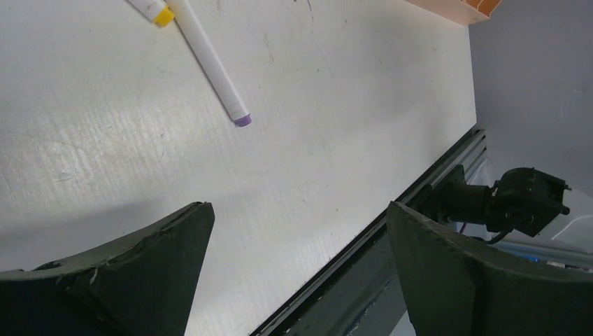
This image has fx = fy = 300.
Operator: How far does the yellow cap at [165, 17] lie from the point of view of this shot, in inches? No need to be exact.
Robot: 7
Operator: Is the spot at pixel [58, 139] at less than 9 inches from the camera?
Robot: yes
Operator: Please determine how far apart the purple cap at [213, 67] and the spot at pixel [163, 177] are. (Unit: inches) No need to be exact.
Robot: 3
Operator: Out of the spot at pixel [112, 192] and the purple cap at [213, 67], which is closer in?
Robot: spot at pixel [112, 192]
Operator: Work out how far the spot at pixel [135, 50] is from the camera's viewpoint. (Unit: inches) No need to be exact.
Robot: 6
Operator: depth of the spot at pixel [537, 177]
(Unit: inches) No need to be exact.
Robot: 16
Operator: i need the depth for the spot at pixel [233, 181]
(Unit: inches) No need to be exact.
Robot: 8
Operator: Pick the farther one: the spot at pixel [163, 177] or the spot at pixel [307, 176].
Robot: spot at pixel [307, 176]
